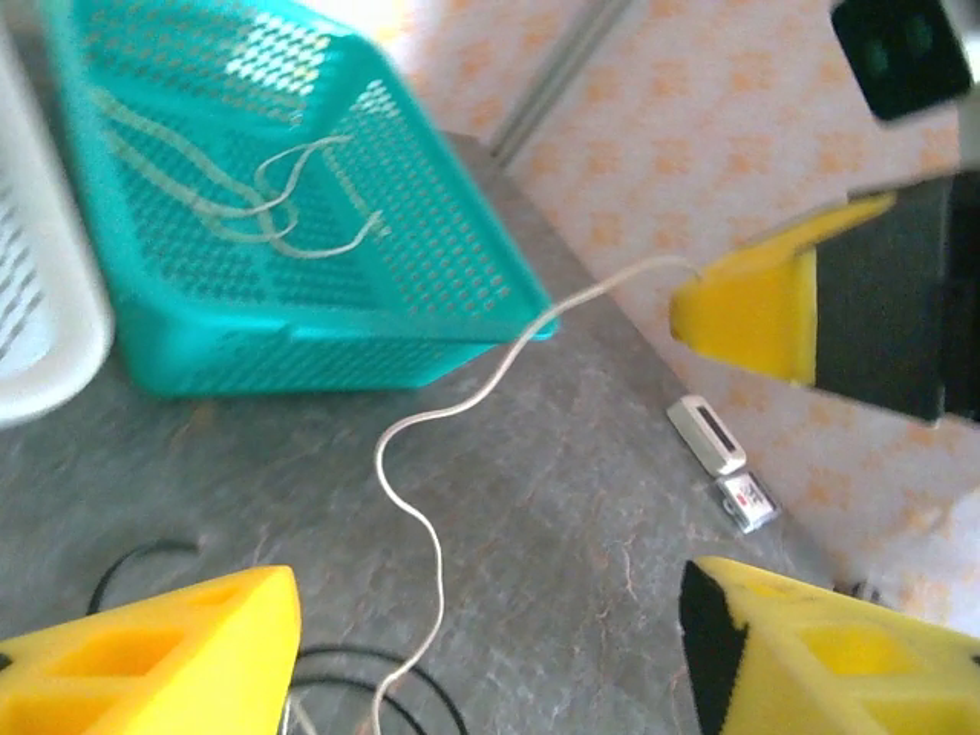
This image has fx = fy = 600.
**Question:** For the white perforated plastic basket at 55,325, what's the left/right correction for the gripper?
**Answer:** I'd say 14 centimetres to the left.

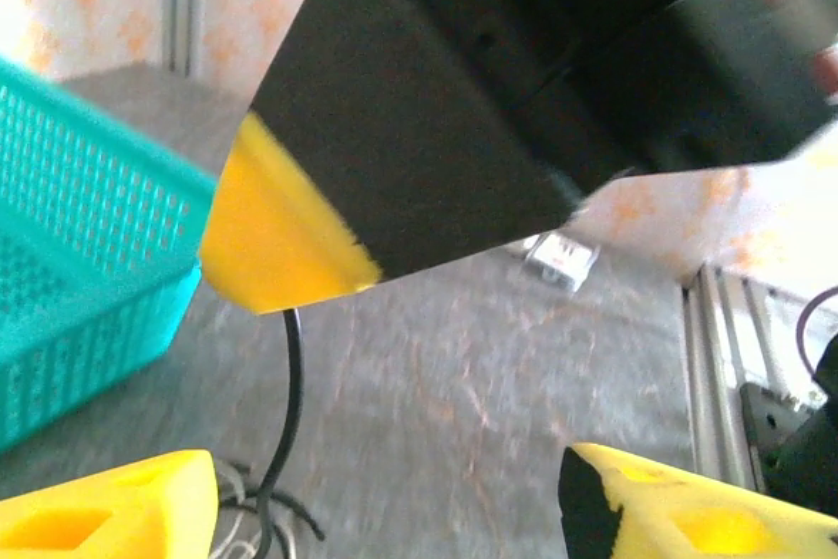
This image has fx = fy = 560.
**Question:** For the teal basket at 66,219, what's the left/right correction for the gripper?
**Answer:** I'd say 22 centimetres to the left.

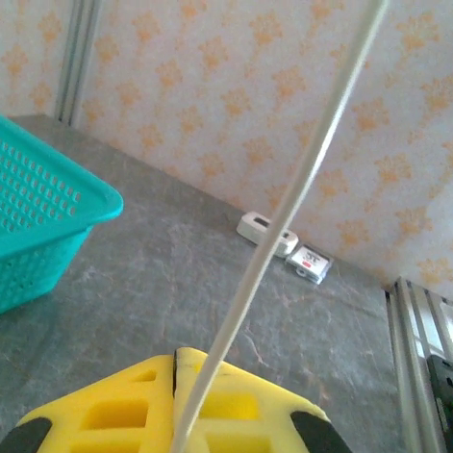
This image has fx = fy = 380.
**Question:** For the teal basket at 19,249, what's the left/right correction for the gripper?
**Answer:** I'd say 9 centimetres to the left.

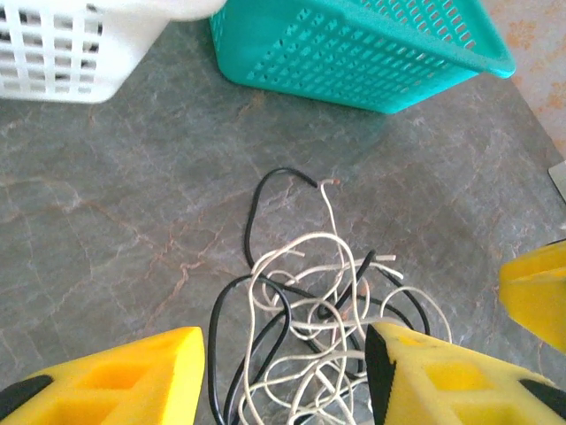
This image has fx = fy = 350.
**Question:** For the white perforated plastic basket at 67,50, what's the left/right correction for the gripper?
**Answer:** I'd say 9 centimetres to the left.

